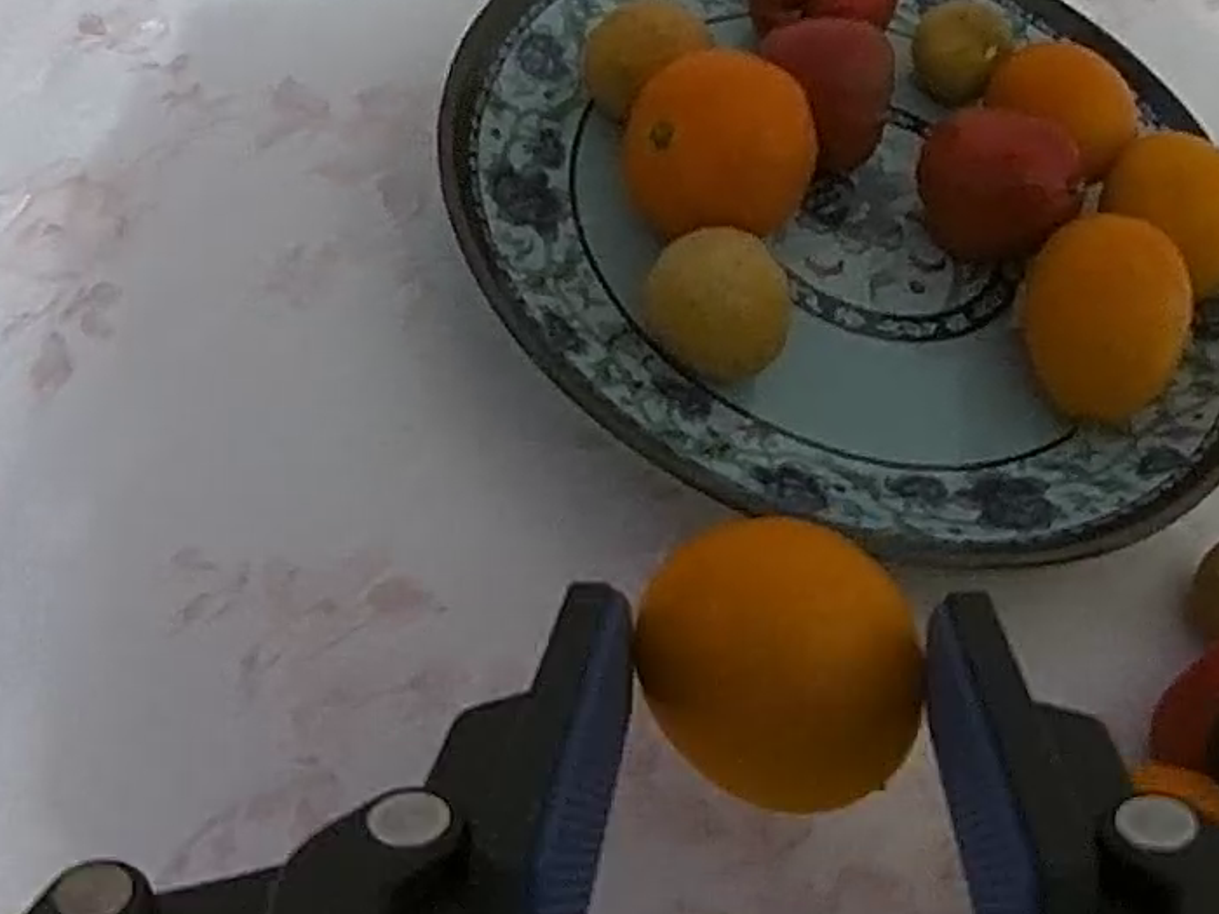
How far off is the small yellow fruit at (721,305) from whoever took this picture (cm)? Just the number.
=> 17.0
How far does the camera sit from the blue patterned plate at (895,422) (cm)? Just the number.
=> 18.7
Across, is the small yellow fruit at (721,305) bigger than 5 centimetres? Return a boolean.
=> false
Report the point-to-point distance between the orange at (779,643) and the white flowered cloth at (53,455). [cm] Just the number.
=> 12.3
